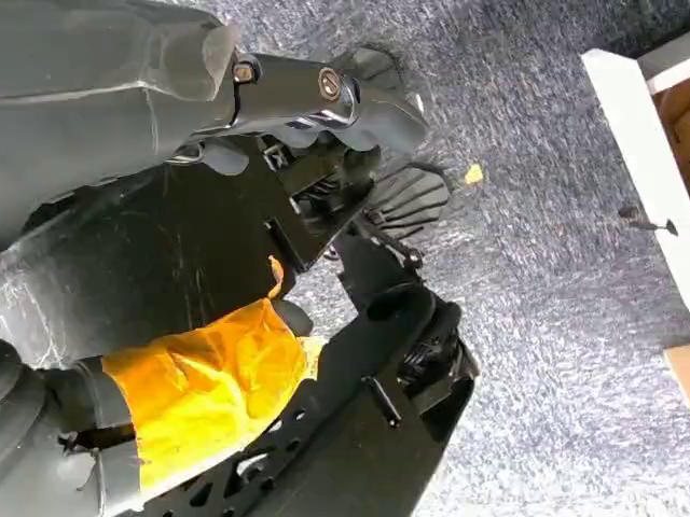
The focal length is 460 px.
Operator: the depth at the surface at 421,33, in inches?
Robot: approx. 21.3 inches
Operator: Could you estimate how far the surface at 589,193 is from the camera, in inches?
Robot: approx. 23.2 inches
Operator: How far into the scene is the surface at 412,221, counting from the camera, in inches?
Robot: approx. 25.3 inches
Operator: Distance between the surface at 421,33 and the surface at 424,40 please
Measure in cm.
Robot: approx. 0.8 centimetres
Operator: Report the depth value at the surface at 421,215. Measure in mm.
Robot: approx. 638 millimetres
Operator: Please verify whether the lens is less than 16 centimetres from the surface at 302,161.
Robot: no
